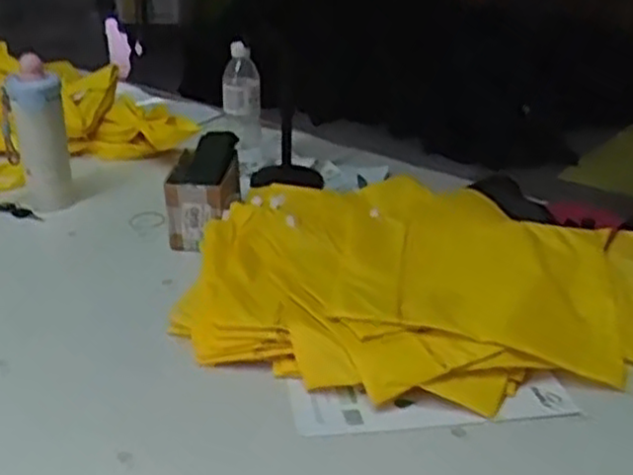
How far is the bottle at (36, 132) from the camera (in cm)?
115.8
